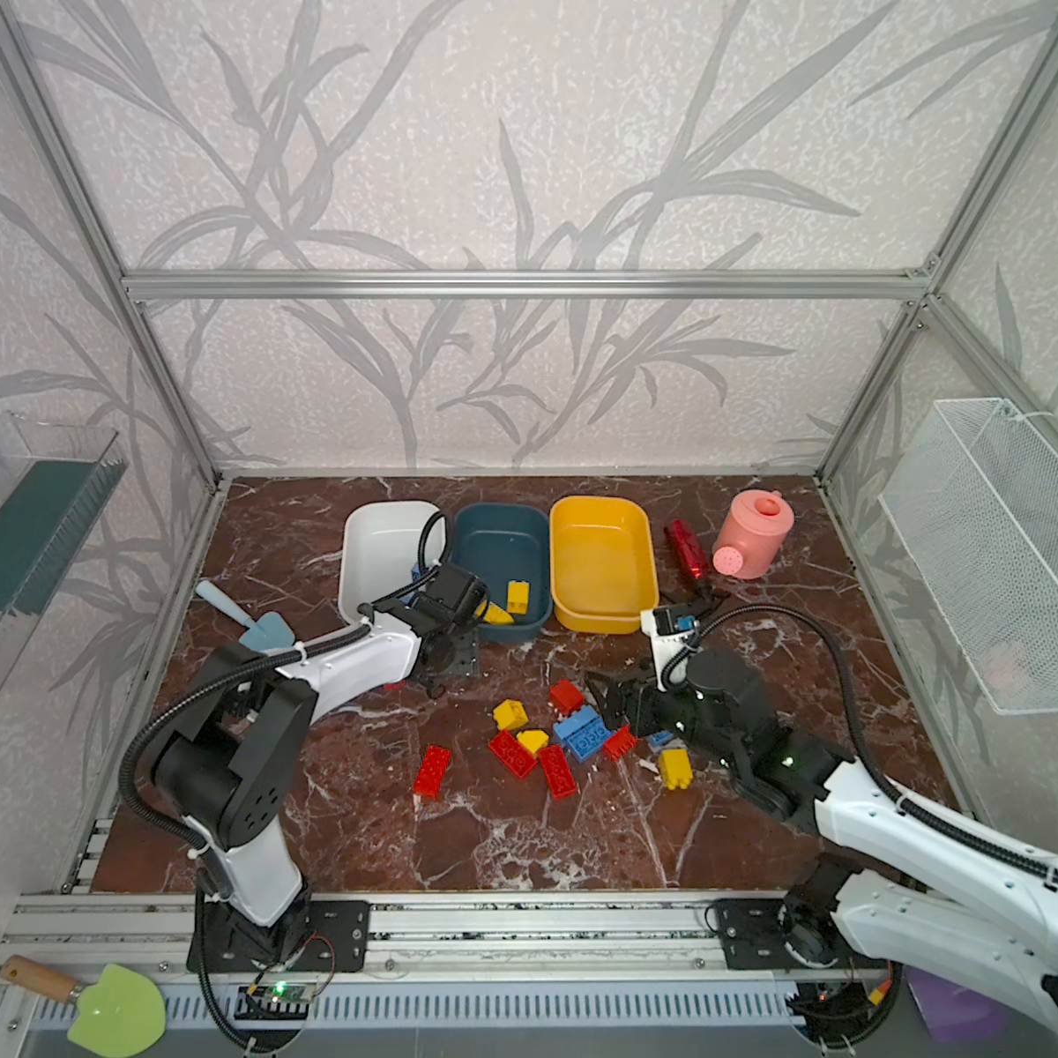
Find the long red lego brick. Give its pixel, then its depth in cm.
(435, 769), 86.1 cm
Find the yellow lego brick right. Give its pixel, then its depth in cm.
(675, 765), 84.5 cm
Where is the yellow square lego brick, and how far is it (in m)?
(510, 715), 0.908 m
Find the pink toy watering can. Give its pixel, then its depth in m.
(757, 522), 1.005 m
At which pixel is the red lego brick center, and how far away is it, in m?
(518, 758), 0.872 m
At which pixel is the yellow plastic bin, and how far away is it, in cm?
(603, 562), 108.7 cm
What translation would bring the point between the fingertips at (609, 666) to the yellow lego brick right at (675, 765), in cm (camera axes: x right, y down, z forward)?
9.2, 13.5, 3.1
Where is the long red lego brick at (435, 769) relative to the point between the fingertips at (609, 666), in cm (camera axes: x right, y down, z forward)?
-22.3, 14.6, 4.7
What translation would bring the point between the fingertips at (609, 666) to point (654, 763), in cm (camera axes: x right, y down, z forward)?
7.3, 14.4, 6.6
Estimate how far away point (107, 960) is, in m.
0.73
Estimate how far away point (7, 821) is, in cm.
76.6
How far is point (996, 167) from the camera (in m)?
0.83
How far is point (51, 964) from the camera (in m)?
0.73
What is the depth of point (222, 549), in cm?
112.2
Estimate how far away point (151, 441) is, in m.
1.08
